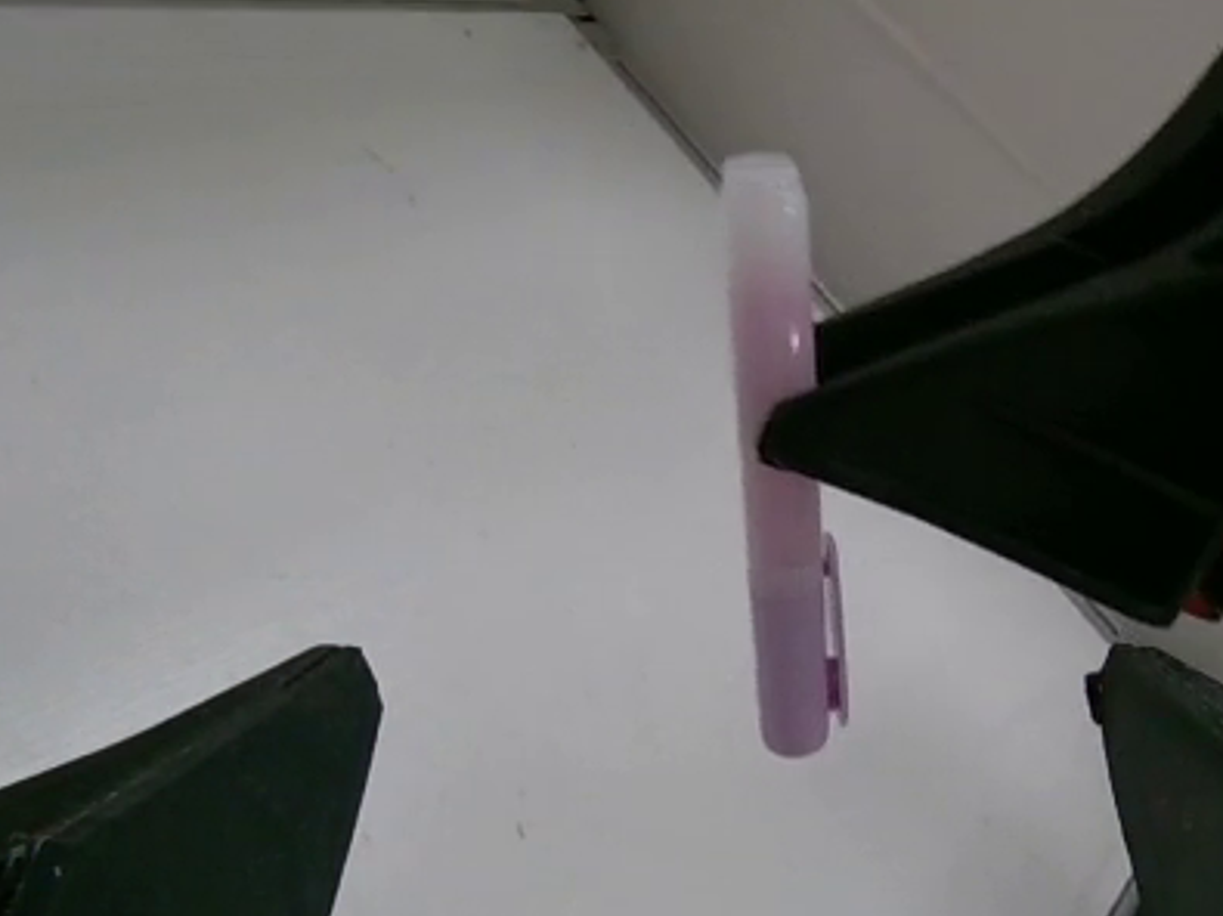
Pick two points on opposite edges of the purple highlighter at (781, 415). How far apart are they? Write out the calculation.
Physical span ~ 11.3 cm
Opposite edges: (761, 155), (807, 753)
Span in the image = sqrt((807 - 761)**2 + (753 - 155)**2) = 600 px
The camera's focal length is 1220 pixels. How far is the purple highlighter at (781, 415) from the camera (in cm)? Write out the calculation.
Distance from the camera = focal length * physical span / span in the image = 1220 * 11.3 / 600 = 23.0 cm
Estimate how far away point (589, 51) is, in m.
0.881
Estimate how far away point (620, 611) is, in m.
0.583
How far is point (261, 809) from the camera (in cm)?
11.8
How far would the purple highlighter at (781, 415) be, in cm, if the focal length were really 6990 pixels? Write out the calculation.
Distance from the camera = focal length * physical span / span in the image = 6990 * 11.3 / 600 = 131.6 cm
